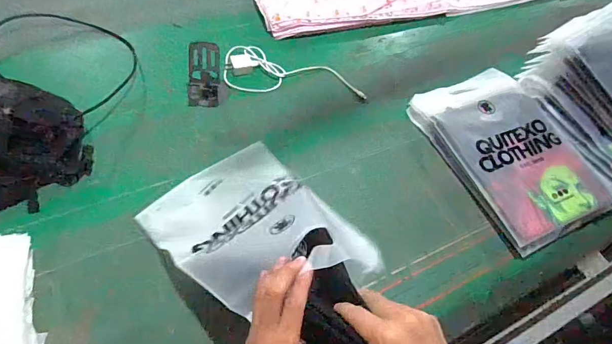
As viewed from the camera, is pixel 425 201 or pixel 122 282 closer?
pixel 122 282

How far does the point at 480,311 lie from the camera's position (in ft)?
1.94

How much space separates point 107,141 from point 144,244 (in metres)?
0.21

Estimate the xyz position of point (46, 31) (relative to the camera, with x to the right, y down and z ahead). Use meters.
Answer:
(-0.540, -0.295, 0.816)

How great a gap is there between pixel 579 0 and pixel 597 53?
0.63 m

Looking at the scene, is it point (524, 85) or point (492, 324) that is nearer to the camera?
point (492, 324)

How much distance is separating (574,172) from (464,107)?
0.749 ft

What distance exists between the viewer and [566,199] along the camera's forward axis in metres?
0.65

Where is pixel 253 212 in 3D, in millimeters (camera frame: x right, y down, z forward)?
(-77, 60, 575)

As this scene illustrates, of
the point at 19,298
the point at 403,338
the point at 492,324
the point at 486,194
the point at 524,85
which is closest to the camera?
the point at 403,338

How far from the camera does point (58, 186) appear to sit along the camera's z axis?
0.64 meters

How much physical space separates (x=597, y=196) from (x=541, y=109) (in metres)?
0.21

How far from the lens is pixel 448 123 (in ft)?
2.37

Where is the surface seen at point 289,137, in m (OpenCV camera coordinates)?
(-0.029, -0.065, 0.725)

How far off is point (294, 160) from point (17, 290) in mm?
435

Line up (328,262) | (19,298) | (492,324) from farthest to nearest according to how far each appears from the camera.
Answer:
(492,324) → (19,298) → (328,262)

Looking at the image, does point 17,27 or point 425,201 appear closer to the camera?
point 425,201

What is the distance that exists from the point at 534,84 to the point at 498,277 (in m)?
0.41

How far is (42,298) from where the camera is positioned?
560 millimetres

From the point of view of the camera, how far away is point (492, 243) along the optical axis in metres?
0.64

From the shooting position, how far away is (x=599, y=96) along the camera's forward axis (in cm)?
67.4

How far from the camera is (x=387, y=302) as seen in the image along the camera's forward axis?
0.38 meters

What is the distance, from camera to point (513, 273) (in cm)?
60.6
